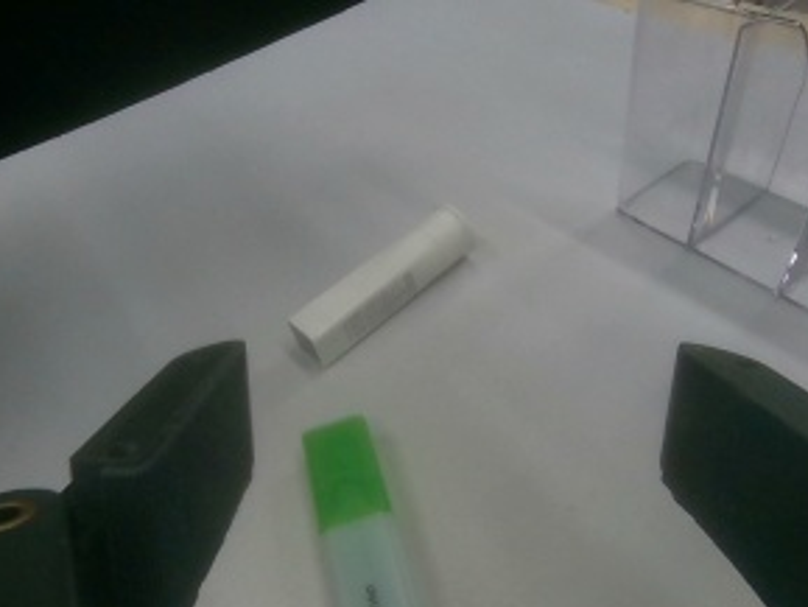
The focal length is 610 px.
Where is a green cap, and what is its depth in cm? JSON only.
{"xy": [350, 496], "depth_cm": 19.6}
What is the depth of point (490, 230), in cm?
29.7
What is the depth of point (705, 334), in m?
0.236
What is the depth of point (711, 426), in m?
0.088
